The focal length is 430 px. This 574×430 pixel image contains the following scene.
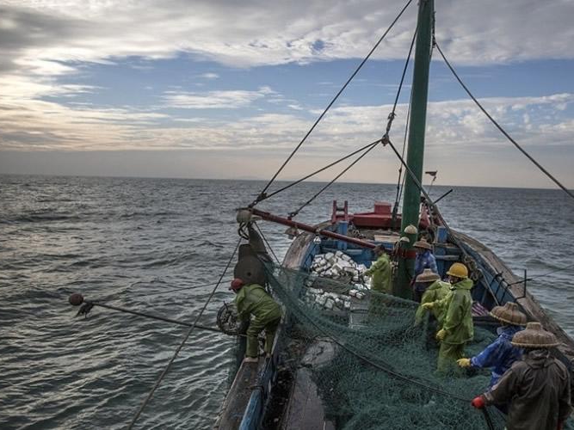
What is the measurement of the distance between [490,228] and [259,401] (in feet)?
169

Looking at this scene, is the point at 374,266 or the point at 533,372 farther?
the point at 374,266

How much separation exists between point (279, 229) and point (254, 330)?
3069cm

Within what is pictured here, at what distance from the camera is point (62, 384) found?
936cm

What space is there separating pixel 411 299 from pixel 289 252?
4.39 meters

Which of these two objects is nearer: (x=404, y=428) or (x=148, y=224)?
(x=404, y=428)

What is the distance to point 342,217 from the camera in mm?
15642

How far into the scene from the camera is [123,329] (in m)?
12.4

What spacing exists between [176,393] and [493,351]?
6978mm

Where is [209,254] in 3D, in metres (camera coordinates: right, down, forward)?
(-4.47, 2.32, 24.92)

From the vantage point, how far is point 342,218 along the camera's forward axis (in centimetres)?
1556

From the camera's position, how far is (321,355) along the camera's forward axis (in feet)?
22.0

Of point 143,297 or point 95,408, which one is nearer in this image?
point 95,408

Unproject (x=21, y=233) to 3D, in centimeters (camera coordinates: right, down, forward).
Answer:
(-1908, 134, 3106)

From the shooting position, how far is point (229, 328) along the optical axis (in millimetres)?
7135

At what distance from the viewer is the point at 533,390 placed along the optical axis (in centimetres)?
358

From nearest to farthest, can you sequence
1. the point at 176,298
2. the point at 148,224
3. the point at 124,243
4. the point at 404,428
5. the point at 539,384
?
the point at 539,384 → the point at 404,428 → the point at 176,298 → the point at 124,243 → the point at 148,224

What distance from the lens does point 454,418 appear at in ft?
14.9

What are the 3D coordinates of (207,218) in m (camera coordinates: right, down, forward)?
(-9.01, 0.35, 49.10)

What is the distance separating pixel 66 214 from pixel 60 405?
4212 cm

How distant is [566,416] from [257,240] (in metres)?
4.24

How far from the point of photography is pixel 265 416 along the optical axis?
5490 millimetres

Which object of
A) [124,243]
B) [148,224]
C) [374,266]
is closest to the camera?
[374,266]
